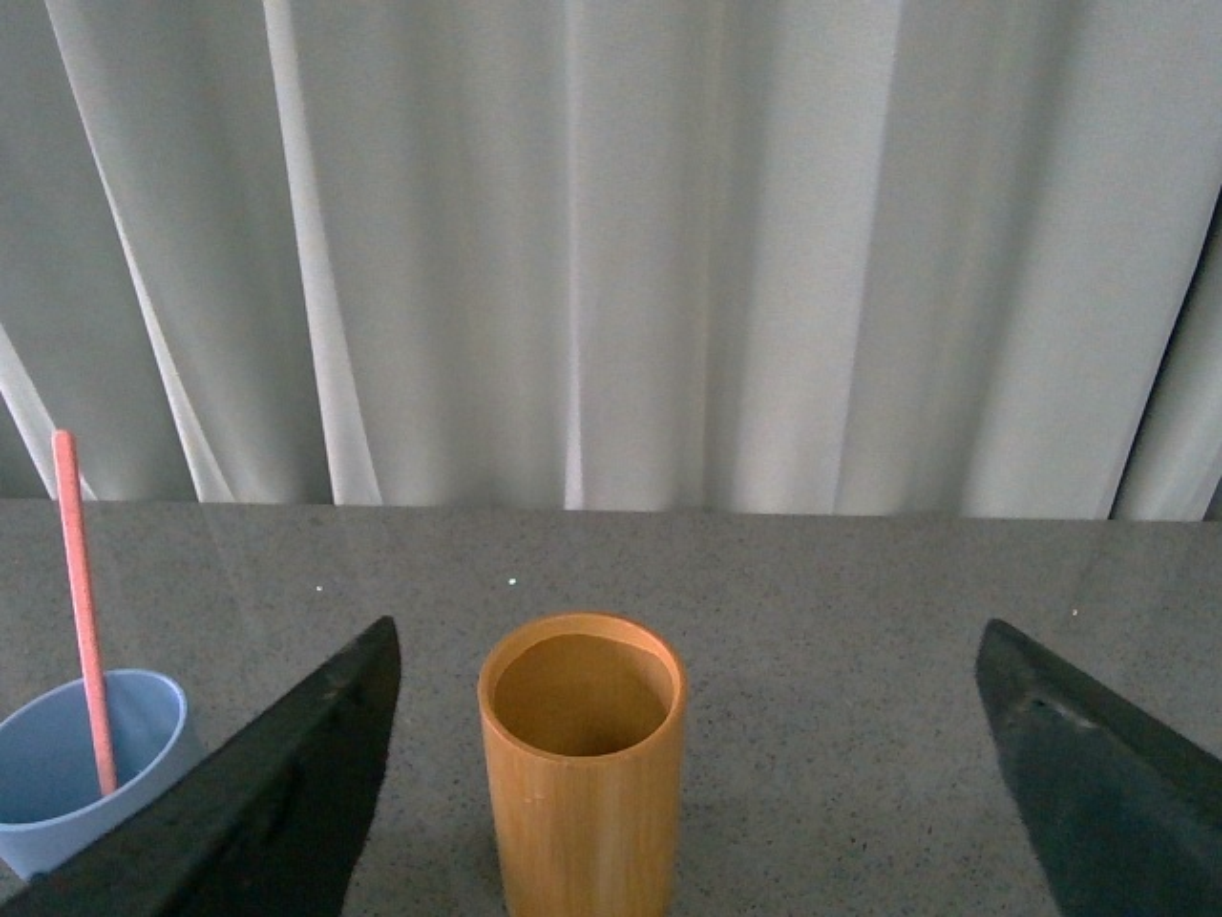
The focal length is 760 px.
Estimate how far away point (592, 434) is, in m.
0.620
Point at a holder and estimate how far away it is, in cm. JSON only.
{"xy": [581, 761], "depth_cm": 27.1}
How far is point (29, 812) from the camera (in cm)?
32.4
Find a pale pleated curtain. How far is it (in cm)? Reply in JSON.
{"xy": [631, 249], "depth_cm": 53.6}
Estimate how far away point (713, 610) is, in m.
0.543
